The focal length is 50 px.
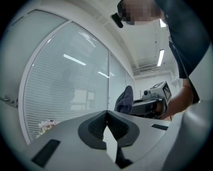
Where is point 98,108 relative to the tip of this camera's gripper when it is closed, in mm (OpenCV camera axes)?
(-132, 275, 592)

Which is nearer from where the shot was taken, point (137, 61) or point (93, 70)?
point (93, 70)

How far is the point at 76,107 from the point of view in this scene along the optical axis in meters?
0.478

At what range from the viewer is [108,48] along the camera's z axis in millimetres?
1122

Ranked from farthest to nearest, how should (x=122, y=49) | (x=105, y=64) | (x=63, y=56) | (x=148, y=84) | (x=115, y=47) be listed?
(x=148, y=84) > (x=122, y=49) > (x=115, y=47) > (x=105, y=64) > (x=63, y=56)

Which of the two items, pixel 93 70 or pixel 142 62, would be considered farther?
pixel 142 62

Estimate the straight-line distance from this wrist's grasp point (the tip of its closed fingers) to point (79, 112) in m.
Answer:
0.557

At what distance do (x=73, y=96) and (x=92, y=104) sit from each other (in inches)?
10.29

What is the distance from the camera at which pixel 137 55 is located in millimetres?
2180

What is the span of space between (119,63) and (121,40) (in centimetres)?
121.7

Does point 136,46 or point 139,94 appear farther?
point 139,94

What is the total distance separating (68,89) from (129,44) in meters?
2.593

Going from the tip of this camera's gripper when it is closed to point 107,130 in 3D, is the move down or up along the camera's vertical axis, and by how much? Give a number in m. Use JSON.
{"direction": "down", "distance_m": 0.484}

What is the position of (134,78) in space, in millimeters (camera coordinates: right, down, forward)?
(2013, -587, 3351)

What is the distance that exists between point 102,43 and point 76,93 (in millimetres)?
1204

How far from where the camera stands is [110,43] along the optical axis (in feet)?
4.295

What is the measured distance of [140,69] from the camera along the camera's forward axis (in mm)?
2952

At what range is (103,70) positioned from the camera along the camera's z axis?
895 millimetres

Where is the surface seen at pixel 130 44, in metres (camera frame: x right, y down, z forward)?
(1.027, -1.787, 1.689)

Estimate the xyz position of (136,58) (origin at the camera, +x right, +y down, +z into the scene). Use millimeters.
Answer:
(1701, -1551, 2353)

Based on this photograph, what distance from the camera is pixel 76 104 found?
494 millimetres

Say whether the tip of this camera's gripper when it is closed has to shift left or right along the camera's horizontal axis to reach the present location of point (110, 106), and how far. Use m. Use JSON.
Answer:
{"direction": "right", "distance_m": 0.064}

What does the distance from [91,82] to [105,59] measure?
634 millimetres

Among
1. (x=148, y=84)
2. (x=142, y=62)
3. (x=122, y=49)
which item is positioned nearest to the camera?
(x=122, y=49)

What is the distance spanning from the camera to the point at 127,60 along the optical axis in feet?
7.967

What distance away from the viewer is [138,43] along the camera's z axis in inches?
63.23

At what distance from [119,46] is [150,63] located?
222.0 centimetres
